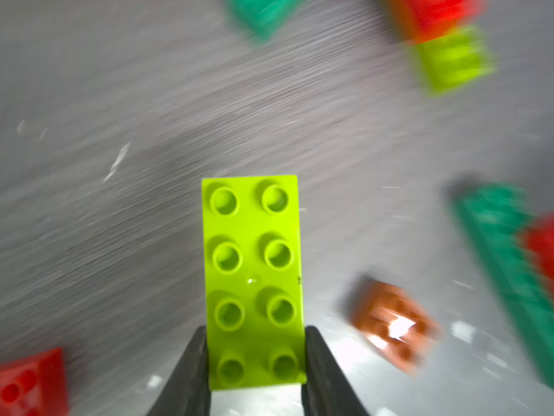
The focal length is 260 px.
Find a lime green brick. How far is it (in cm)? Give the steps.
Position in the image: (255, 322)
Endpoints: (205, 284), (301, 280)
Span in pixels = sqrt((301 - 205)**2 + (284 - 280)**2) = 96 px
Physical span ~ 3.0 cm
Depth = focal length * physical span / span in pixels = 260 * 3.0 / 96 = 8.1 cm
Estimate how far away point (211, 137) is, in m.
0.163
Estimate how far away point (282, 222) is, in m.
0.080
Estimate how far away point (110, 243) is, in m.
0.143
